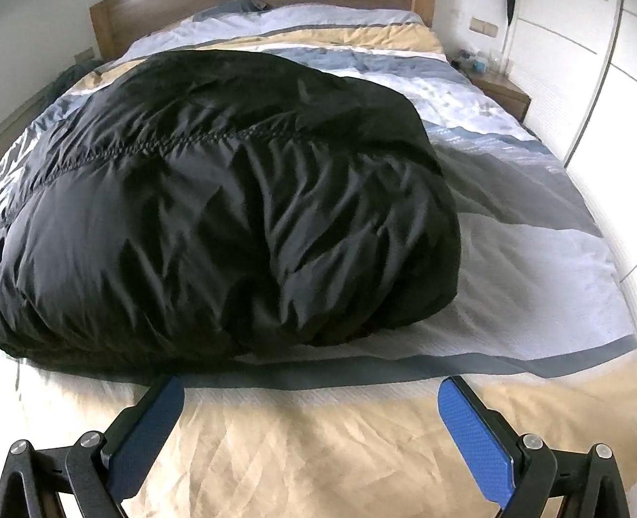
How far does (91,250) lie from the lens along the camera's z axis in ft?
0.459

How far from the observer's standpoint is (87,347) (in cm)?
15.7

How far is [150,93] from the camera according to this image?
19.6 cm

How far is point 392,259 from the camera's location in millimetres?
168

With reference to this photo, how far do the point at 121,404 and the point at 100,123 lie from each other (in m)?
0.233

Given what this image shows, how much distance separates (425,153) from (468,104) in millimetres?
485

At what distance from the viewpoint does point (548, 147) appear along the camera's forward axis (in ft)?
3.235

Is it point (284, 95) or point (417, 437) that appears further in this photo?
point (284, 95)

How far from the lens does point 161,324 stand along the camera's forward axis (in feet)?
0.498

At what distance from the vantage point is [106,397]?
190 millimetres

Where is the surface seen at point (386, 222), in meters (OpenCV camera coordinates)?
(0.040, -0.022, 0.173)

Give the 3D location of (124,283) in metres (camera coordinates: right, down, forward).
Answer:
(-0.110, 0.011, 0.144)

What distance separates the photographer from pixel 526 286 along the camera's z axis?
0.260 meters

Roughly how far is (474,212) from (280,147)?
24.9 centimetres

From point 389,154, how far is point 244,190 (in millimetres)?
111

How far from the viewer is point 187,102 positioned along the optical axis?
7.64 inches

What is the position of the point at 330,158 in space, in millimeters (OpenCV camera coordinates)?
(8, -66, 189)

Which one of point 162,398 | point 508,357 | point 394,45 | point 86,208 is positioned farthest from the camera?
point 394,45

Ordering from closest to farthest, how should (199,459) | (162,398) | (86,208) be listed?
1. (162,398)
2. (86,208)
3. (199,459)

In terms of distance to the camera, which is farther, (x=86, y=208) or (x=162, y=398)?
(x=86, y=208)

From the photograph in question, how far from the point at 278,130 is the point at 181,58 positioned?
160 millimetres

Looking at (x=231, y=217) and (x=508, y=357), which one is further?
(x=508, y=357)

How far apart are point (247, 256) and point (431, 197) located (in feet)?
0.405
